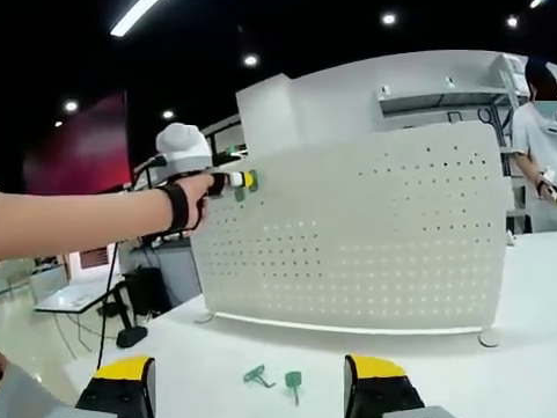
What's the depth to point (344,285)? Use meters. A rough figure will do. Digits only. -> 0.44
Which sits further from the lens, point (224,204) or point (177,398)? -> point (224,204)
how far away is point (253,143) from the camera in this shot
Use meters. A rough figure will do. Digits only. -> 3.01
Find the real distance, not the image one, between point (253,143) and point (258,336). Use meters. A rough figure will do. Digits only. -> 2.78
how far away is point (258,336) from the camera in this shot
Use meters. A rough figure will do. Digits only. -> 0.48
